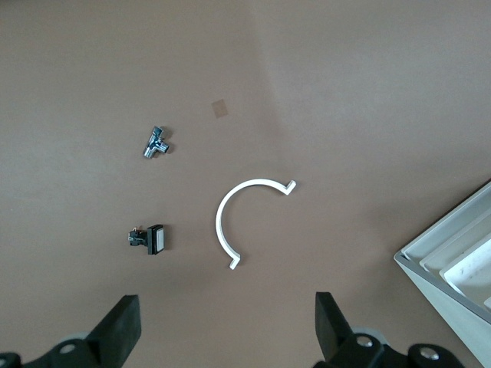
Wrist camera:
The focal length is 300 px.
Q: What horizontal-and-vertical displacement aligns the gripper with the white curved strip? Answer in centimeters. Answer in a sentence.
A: The gripper is lined up with the white curved strip once it moves 8.0 cm to the right and 2.5 cm up.
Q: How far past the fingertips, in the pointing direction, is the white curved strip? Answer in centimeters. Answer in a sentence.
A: The gripper's remaining advance to be level with the white curved strip is 37.5 cm.
